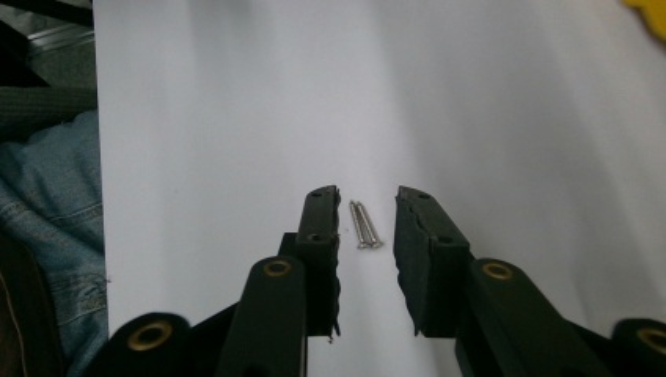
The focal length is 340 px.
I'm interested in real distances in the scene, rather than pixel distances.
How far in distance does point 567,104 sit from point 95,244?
34.9 centimetres

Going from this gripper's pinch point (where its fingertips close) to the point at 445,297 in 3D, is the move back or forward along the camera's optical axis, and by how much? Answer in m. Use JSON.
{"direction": "back", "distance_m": 0.042}

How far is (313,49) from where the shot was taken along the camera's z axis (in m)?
0.202

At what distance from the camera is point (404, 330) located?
0.506ft

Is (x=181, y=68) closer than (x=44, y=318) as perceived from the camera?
Yes

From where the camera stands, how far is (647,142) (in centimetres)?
15.8

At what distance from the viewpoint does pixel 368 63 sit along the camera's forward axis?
0.193m

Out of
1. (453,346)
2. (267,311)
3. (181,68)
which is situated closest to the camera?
(267,311)

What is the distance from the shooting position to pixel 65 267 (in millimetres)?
275

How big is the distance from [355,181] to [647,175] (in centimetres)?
13.4

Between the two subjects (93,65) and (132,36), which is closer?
(132,36)

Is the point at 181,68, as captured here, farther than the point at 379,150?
Yes

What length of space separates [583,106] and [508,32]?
55mm

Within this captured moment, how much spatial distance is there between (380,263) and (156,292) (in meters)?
0.118

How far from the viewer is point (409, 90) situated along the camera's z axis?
0.185m

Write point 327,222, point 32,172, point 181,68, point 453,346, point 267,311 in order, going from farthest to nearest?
point 32,172, point 181,68, point 453,346, point 327,222, point 267,311

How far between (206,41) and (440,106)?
150 mm

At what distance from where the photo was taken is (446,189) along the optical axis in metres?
0.168

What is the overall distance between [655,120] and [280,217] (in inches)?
7.34

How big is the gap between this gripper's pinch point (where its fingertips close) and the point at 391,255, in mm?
61

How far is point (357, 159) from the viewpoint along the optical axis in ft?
0.589

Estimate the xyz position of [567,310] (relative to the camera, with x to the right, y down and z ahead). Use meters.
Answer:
(0.101, 0.053, 0.146)

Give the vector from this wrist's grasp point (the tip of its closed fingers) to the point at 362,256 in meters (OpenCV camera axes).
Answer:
(0.006, 0.027, 0.054)

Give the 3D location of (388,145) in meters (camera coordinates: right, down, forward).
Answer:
(0.029, -0.022, 0.178)

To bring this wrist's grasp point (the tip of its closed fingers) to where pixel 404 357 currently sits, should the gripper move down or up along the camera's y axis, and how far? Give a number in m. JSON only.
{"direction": "down", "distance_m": 0.069}

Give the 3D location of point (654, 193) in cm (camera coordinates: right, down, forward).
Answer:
(14.4, 0.3, 15.2)

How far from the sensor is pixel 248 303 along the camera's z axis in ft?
0.198
